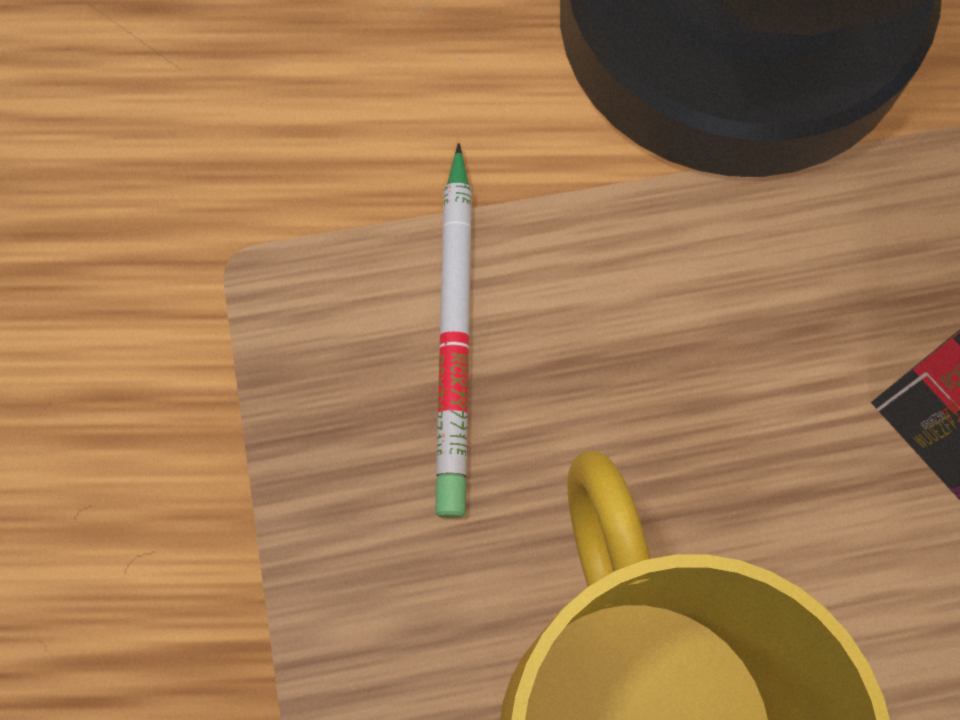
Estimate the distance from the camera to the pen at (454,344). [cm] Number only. 38.0
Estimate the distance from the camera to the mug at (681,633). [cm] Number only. 35.8
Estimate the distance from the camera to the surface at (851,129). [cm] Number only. 38.9
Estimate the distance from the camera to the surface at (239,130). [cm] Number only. 41.6
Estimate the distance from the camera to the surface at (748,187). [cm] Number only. 40.9
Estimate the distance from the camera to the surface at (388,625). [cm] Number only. 36.2
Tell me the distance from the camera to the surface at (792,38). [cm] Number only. 37.3
